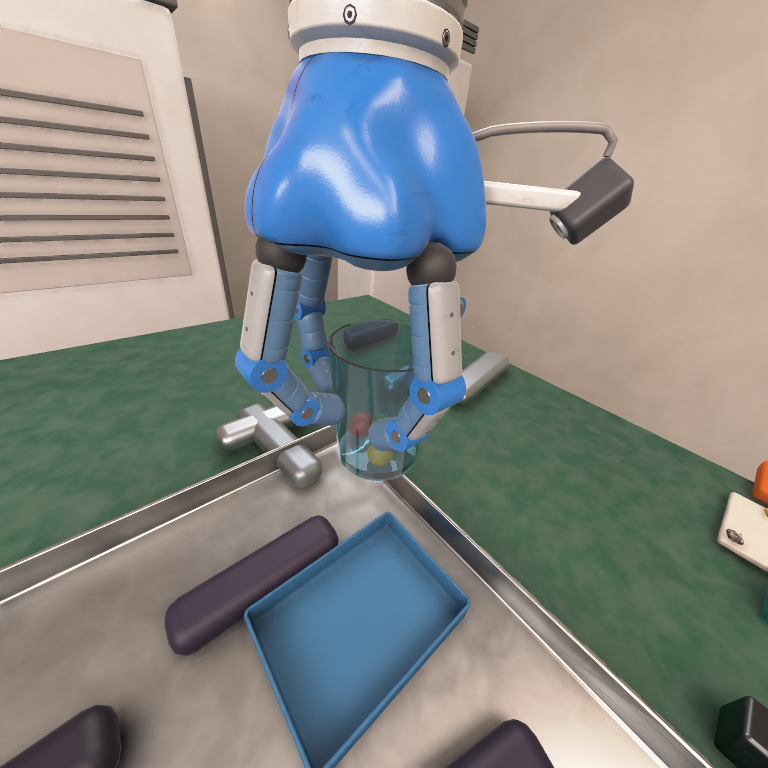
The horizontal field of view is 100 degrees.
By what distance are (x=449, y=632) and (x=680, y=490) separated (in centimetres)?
56.8

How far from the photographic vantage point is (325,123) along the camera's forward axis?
0.094m

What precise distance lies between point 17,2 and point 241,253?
148.8 centimetres

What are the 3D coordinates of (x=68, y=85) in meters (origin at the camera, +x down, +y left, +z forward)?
(-0.944, 0.998, 1.010)

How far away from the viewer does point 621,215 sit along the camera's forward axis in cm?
186.5

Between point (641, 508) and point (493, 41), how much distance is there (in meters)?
2.909

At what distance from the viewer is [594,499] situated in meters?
0.589

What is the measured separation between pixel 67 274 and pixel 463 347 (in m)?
1.500

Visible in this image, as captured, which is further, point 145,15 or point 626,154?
point 626,154

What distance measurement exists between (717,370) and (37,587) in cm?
265.4

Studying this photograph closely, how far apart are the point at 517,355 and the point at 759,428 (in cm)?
138.0

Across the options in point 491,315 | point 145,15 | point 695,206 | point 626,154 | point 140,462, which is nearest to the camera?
point 140,462

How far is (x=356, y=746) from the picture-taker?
0.307 meters

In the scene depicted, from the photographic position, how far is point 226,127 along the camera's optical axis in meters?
1.986

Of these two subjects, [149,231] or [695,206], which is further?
[695,206]

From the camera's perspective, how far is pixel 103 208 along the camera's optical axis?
1.187 metres

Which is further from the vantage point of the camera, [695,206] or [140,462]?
[695,206]

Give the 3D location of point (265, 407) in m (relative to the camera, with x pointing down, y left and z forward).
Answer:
(0.049, 0.249, 0.672)

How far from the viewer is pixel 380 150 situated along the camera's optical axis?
3.81 inches

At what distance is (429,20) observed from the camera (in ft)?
0.304

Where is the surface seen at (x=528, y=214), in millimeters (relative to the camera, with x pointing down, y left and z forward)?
(-1193, -1017, 2248)

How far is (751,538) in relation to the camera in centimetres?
52.6

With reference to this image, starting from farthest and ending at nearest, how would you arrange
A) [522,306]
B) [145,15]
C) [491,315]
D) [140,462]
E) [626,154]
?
[491,315], [522,306], [626,154], [145,15], [140,462]
